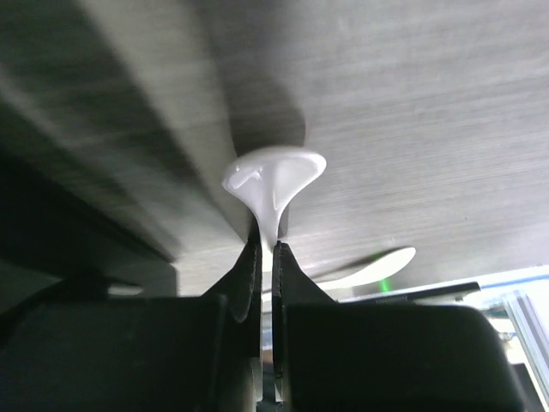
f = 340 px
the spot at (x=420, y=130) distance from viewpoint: 3.6 inches
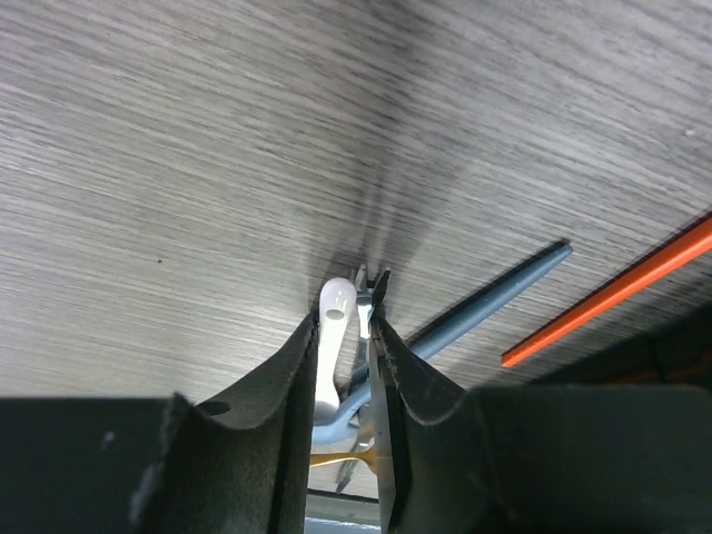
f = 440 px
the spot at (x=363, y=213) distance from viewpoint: 4.3 inches
